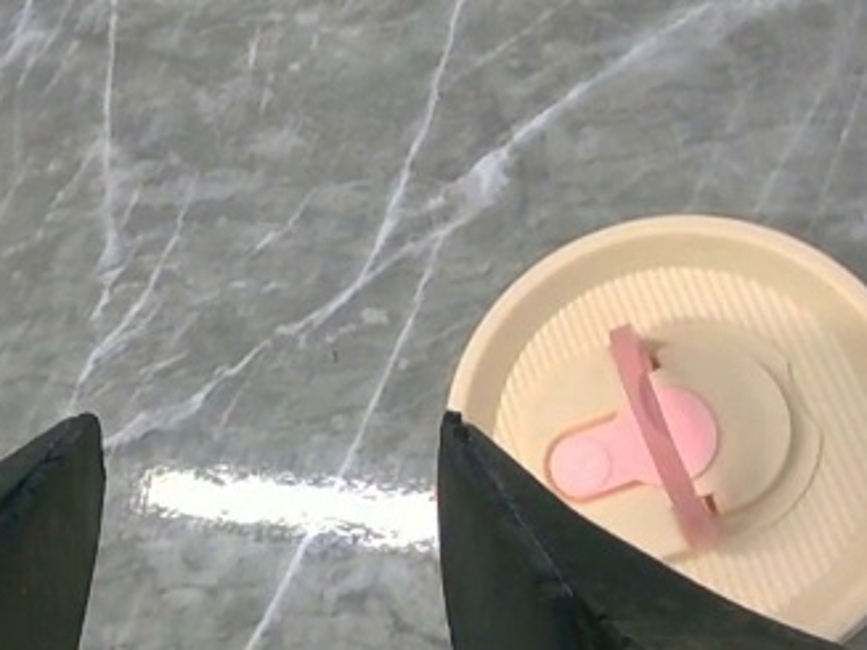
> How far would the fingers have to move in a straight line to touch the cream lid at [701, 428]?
About 6 inches
